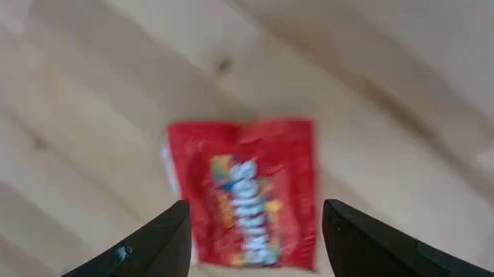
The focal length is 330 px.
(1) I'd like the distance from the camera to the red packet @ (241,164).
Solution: 157 millimetres.
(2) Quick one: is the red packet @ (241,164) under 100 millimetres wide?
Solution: Yep.
